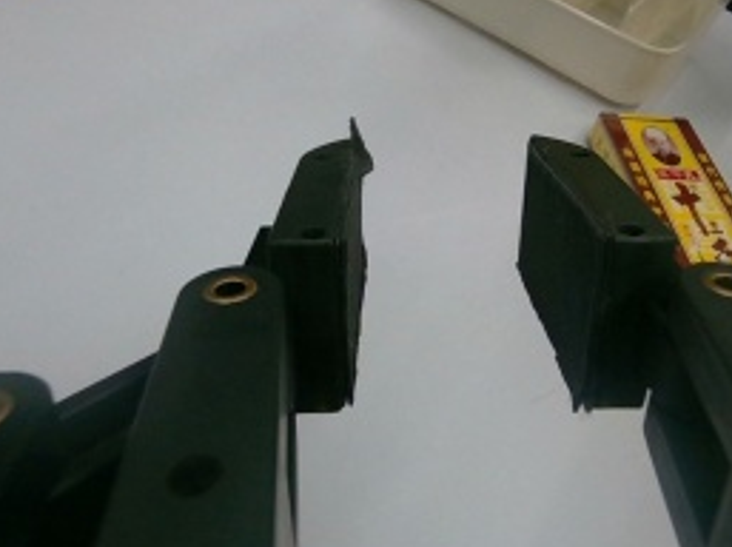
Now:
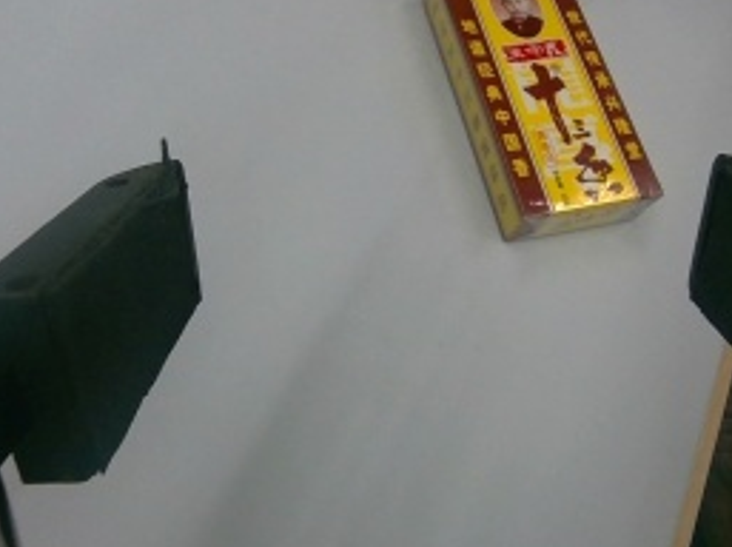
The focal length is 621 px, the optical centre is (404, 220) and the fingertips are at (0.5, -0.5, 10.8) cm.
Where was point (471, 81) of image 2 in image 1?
[632, 187]
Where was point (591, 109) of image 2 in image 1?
[721, 216]
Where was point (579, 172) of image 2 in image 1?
[716, 255]
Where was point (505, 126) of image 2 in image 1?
[660, 217]
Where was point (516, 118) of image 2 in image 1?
[667, 213]
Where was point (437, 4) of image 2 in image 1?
[602, 137]
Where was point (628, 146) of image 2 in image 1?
out of view
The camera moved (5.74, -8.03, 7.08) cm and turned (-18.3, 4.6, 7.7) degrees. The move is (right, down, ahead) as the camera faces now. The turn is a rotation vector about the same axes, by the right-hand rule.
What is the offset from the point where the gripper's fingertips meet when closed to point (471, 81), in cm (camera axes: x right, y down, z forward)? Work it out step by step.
Match in image 1: (632, 187)
Lens distortion: small
With the camera's turn undone = (632, 187) rotated by (18.3, -4.6, -7.7) degrees = (572, -48)
Shift in y = -48 - 81 = -129 px
Pixels from centre = -48 - 220 = -268 px
Depth = (focal length · move down - pixels from centre · move ahead) / shift = (621 · (-8.03) - (-268) · 7.08) / (-129) = (-4986.63 - (-1897.44)) / (-129) = -3089.19 / (-129) = 23.9 cm
Right of the camera = (x - centre x) · depth / focal length = (471 - 404) · 23.9 / 621 = 2.6 cm
Down from the camera = (y - centre y) · depth / focal length = (81 - 220) · 23.9 / 621 = -5.3 cm
From the fingertips = (right, down, depth) - fingertips = (2.6, -5.3, 23.9) - (0.5, -0.5, 10.8) = (2.1, -4.8, 13.1) cm
Would closing now pinch that exact spot? no
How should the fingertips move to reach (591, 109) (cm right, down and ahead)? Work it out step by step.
Match in image 1: (721, 216)
Lens distortion: small
With the camera's turn undone = (721, 216) rotated by (18.3, -4.6, -7.7) degrees = (661, -27)
Shift in y = -27 - 109 = -136 px
Pixels from centre = -27 - 220 = -247 px
Depth = (focal length · move down - pixels from centre · move ahead) / shift = (621 · (-8.03) - (-247) · 7.08) / (-136) = (-4986.63 - (-1748.76)) / (-136) = -3237.87 / (-136) = 23.8 cm
Right of the camera = (x - centre x) · depth / focal length = (591 - 404) · 23.8 / 621 = 7.2 cm
Down from the camera = (y - centre y) · depth / focal length = (109 - 220) · 23.8 / 621 = -4.3 cm
From the fingertips = (right, down, depth) - fingertips = (7.2, -4.3, 23.8) - (0.5, -0.5, 10.8) = (6.7, -3.8, 13.0) cm
Would closing now pinch that exact spot? no
